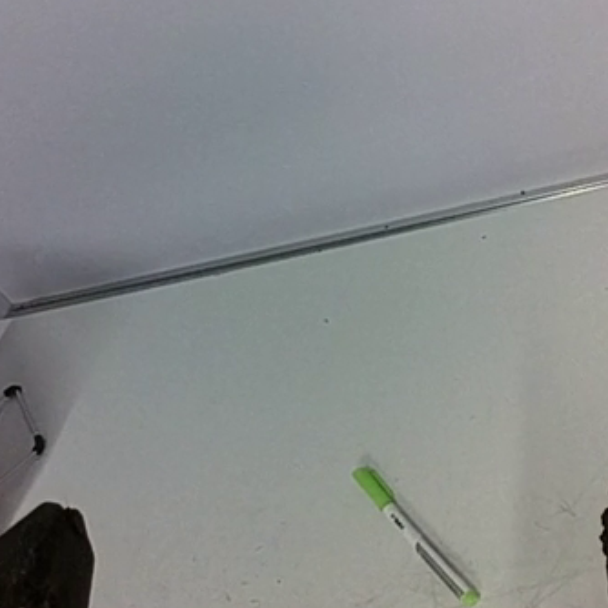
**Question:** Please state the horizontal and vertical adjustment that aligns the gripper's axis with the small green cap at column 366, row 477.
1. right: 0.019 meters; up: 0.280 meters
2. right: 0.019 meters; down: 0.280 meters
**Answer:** 2. right: 0.019 meters; down: 0.280 meters

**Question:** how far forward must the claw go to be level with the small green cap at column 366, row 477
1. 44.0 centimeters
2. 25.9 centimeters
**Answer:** 2. 25.9 centimeters

